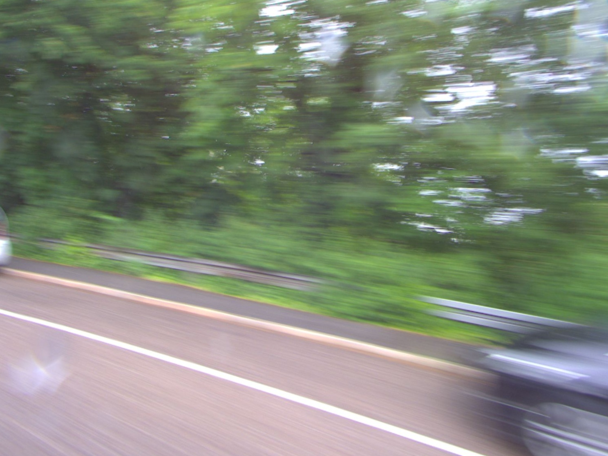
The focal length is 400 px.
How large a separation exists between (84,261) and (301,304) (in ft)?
18.9

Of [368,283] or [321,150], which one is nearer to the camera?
[368,283]

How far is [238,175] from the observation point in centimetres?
1411

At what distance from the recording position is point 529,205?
26.8 ft

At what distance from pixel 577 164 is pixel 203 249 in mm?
7587

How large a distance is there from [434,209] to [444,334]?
2080 millimetres

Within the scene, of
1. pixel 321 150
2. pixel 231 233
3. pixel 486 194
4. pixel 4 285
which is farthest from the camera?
pixel 321 150

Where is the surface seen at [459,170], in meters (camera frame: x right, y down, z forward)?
(2.86, -1.02, 7.65)

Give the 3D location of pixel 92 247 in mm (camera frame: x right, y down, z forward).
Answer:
(-5281, 454, 9803)

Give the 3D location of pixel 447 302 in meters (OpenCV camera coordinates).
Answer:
(2.41, 1.22, 6.90)

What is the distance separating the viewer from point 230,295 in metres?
7.96

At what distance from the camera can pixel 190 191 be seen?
48.3 ft

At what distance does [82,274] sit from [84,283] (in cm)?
115

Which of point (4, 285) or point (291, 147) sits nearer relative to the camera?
point (4, 285)

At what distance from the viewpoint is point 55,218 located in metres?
10.6

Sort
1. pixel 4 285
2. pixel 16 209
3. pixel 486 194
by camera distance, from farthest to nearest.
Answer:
pixel 16 209 > pixel 486 194 > pixel 4 285

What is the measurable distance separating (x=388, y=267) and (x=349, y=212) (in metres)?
3.93

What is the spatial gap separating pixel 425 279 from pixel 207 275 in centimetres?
471

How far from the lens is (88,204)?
11348 millimetres

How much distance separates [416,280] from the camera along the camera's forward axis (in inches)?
297

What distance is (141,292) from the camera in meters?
7.29

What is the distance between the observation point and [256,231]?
9.59 meters
